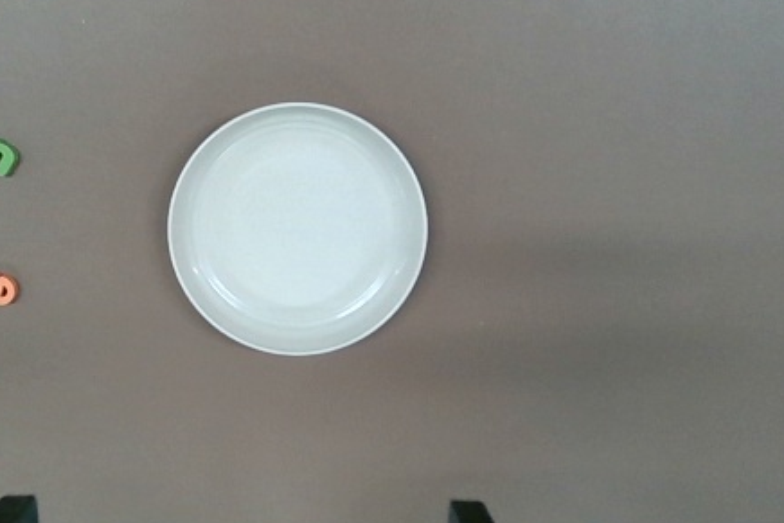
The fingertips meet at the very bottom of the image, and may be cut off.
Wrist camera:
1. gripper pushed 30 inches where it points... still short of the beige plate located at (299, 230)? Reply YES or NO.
NO
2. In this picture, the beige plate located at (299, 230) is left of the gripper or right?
I'm going with right.
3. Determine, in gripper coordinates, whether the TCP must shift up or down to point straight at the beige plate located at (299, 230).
It's up in the gripper's frame.
